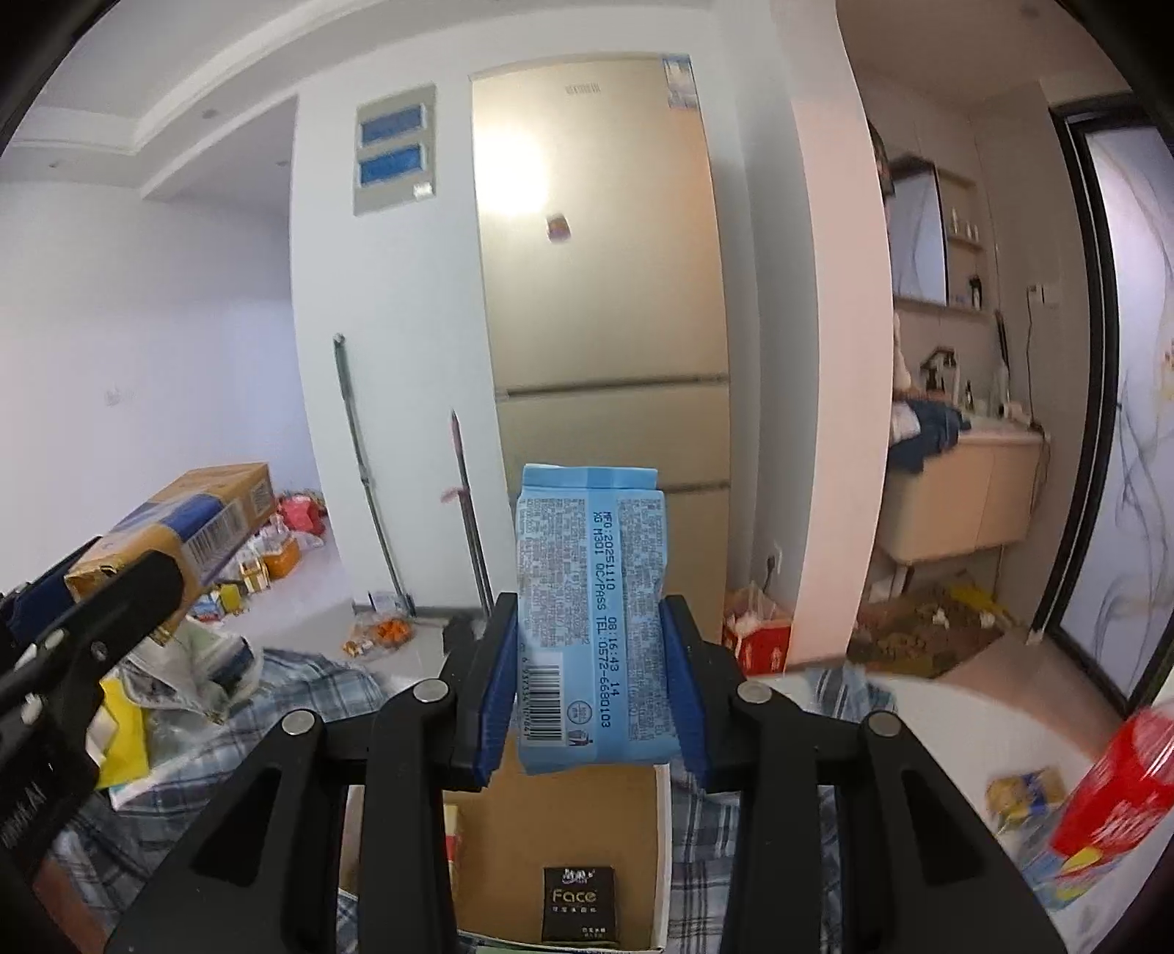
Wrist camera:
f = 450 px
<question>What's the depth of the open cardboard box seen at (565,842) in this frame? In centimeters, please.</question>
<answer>26.4 cm.</answer>
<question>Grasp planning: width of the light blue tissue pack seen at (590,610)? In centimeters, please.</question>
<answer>3.5 cm.</answer>
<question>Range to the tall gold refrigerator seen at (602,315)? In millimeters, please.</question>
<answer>905 mm.</answer>
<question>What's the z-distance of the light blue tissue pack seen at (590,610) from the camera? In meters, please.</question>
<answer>0.107 m.</answer>
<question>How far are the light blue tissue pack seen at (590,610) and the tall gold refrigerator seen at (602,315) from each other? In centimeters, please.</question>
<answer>89.2 cm.</answer>
